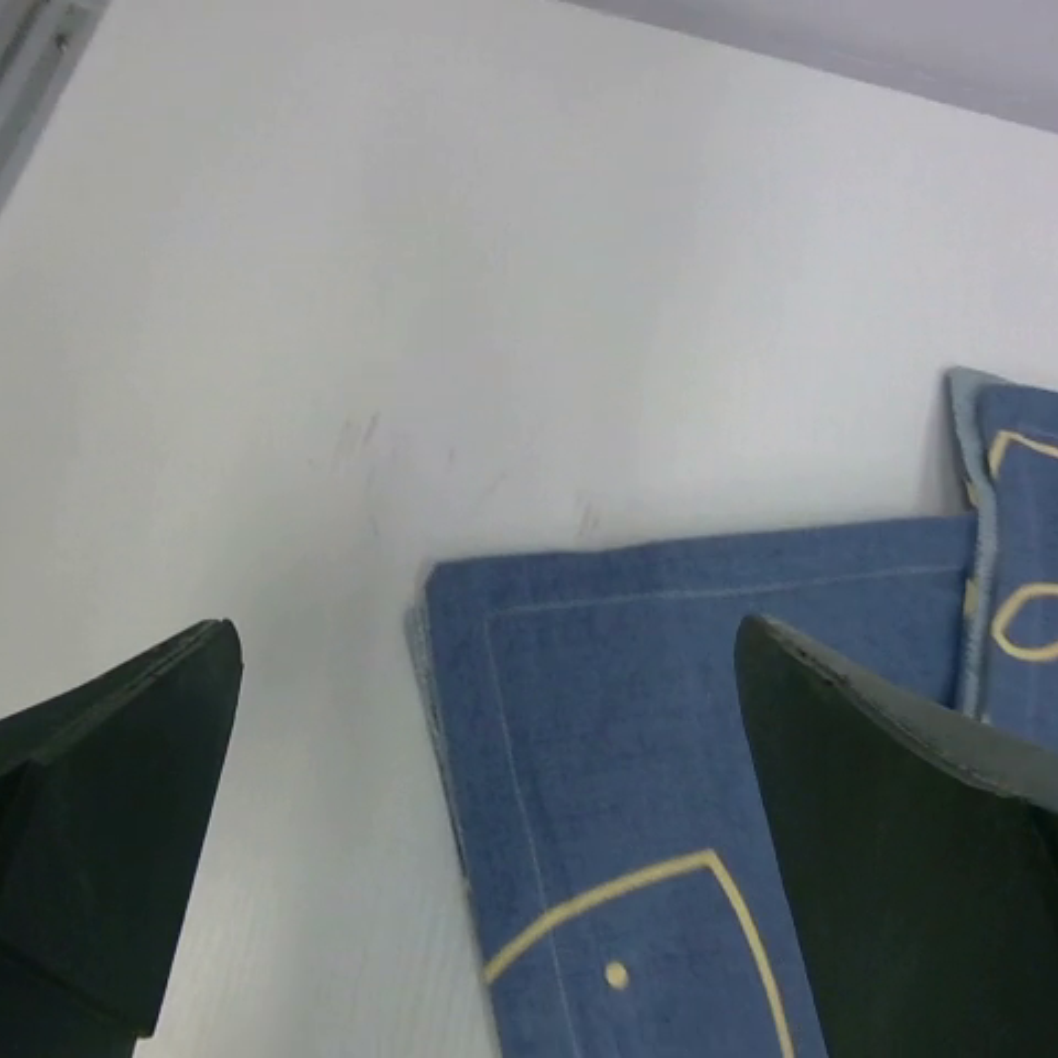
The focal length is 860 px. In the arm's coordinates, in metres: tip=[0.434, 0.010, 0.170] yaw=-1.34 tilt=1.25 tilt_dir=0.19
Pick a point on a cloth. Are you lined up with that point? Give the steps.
Cloth: pixel (635, 937)
Going straight down, the gripper lands at: (439, 749)
Error right in the picture ≈ 0.063 m
Error up in the picture ≈ -0.057 m
Picture right, in the arm's axes = (cos(yaw), sin(yaw)) = (cos(-1.34), sin(-1.34)) = (0.229, -0.973)
Picture up, in the arm's axes = (-sin(yaw), cos(yaw)) = (0.973, 0.229)
Move = error right * picture right + error up * picture up = 0.063 * (0.229, -0.973) + (-0.057) * (0.973, 0.229) = (-0.041, -0.074) m
Goal = tip + move = (0.434, 0.010) + (-0.041, -0.074) = (0.393, -0.064) m
Distance to move = sqrt((-0.041)^2 + (-0.074)^2) = 0.085 m
Lined up (within 0.02 m)? 0.085 >= 0.02, so no
